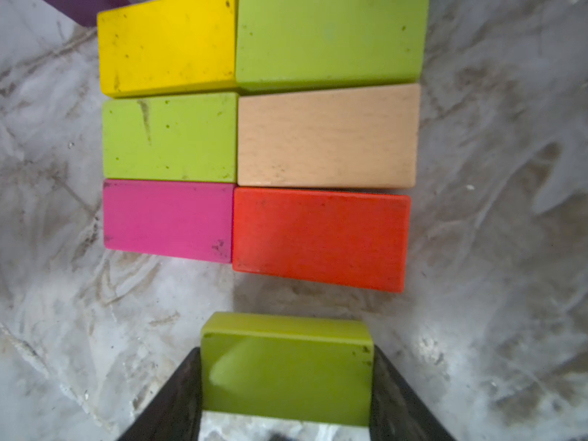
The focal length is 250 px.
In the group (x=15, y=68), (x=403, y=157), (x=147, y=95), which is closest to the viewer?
(x=403, y=157)

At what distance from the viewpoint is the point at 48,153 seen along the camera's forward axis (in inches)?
4.91

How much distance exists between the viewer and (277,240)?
0.087 metres

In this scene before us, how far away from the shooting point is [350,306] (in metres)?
0.098

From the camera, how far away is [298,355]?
84 millimetres

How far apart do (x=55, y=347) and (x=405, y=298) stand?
0.605 feet

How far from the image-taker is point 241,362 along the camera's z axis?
86 mm

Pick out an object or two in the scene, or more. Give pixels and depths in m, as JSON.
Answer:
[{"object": "green brick", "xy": [287, 385], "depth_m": 0.085}]

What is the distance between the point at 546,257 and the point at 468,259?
22 millimetres

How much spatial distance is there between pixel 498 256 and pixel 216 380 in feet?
0.346

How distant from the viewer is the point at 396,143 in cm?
7.7

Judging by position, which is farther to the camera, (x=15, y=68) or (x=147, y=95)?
(x=15, y=68)

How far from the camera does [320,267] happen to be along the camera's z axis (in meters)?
0.084

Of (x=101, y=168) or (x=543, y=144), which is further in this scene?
(x=101, y=168)

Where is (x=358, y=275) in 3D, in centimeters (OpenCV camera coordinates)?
(2.1, 1.7, 8.2)

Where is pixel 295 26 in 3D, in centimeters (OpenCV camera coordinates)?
(0.0, -5.9, 8.0)

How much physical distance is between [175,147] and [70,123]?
7.6 centimetres

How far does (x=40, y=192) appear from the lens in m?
0.128
